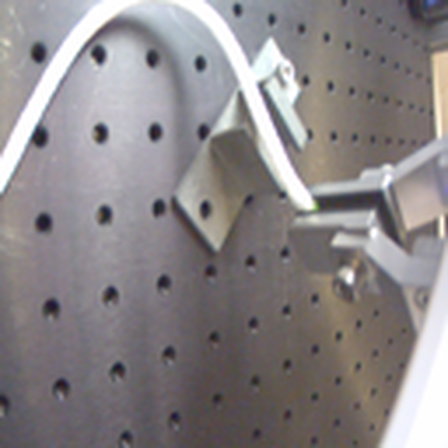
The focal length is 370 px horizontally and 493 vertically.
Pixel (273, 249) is 0.0 centimeters above the table.
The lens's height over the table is 14.2 centimeters.
